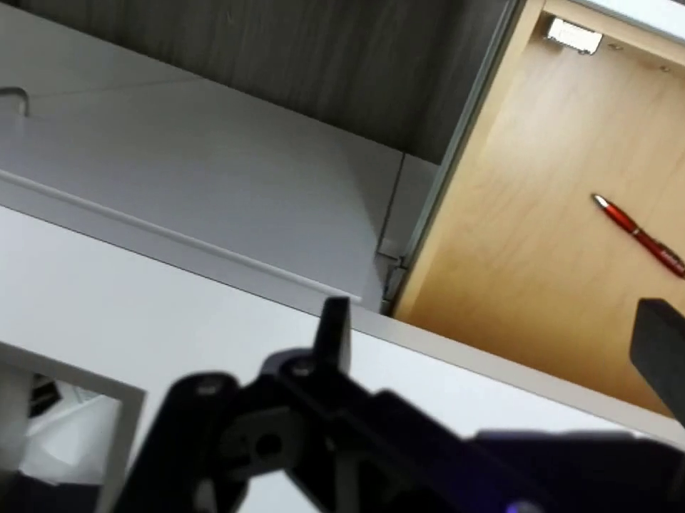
<question>At what distance from the camera does point [419, 84] appear?</question>
<answer>1.070 metres</answer>
<question>what depth is the pen @ [638, 233] at</question>
<answer>0.490 metres</answer>
<question>Need depth of the drawer @ [516, 285] from the camera.</question>
<answer>0.532 metres</answer>
<question>Need depth of point [417, 457] from the camera.</question>
<answer>0.081 metres</answer>
<question>How far is point [542, 176] from where the picture was taken?</question>
<answer>0.489 metres</answer>
<question>From where this photo was taken, how far away is point [118, 382]?</question>
<answer>0.457 metres</answer>
<question>How distant is point [542, 176] from the pen @ [638, 233]?</question>
<answer>0.112 metres</answer>
